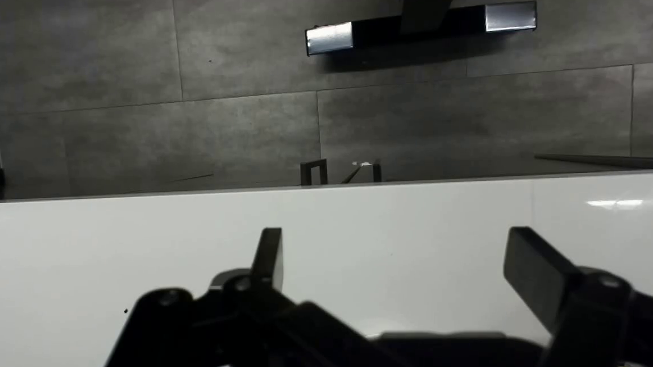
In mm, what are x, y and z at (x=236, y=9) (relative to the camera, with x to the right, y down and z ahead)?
(-301, -578, 1388)

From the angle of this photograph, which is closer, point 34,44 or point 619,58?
point 619,58

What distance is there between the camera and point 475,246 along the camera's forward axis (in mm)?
477

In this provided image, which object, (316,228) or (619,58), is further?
(619,58)

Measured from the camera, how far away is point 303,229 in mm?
503

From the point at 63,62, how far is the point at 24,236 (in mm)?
1202

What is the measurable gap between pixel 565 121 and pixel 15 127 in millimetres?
1911

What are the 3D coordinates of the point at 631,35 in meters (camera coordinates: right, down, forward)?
(0.874, -0.425, 1.228)

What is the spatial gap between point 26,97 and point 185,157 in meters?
0.664

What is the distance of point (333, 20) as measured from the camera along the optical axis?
1.345 meters

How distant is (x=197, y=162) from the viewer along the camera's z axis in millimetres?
1457

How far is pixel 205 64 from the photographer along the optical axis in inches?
55.91

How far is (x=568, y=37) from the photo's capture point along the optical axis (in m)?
1.250

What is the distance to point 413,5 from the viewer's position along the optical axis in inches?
42.24

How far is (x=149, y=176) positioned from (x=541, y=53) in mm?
1347

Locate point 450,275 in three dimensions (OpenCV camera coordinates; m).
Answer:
(0.143, 0.107, 0.483)

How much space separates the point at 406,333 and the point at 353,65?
3.371ft

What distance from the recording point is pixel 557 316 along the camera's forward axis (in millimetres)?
127

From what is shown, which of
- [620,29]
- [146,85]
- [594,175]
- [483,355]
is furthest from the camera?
[146,85]

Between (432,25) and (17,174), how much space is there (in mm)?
1583

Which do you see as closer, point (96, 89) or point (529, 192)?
point (529, 192)

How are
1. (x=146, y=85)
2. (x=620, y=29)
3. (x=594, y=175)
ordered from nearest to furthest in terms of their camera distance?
(x=594, y=175) < (x=620, y=29) < (x=146, y=85)

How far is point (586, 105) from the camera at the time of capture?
126.3 cm
